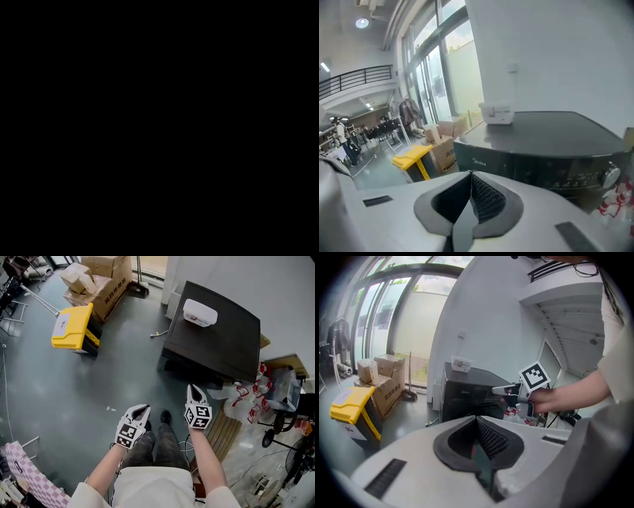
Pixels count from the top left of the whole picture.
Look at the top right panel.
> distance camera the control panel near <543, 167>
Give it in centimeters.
16.7 cm
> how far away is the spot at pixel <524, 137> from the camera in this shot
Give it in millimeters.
254 mm
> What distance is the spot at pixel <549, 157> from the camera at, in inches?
6.2 in
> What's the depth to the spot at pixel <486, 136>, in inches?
12.4 in
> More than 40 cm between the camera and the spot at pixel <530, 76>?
Yes
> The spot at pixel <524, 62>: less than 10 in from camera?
No
